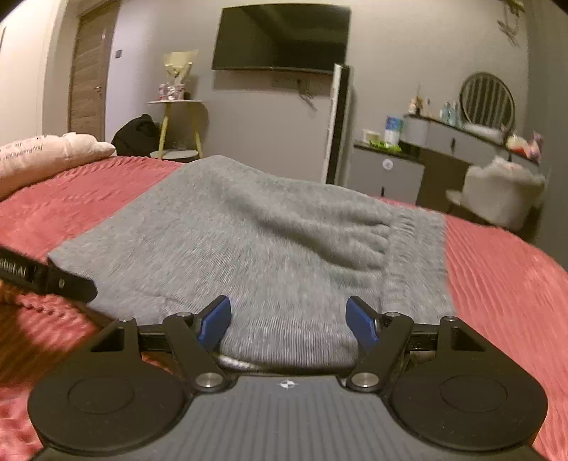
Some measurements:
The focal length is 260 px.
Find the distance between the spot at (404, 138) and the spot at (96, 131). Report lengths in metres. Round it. 3.1 metres
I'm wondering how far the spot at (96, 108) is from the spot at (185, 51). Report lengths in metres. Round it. 1.4 metres
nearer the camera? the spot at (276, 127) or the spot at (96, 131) the spot at (276, 127)
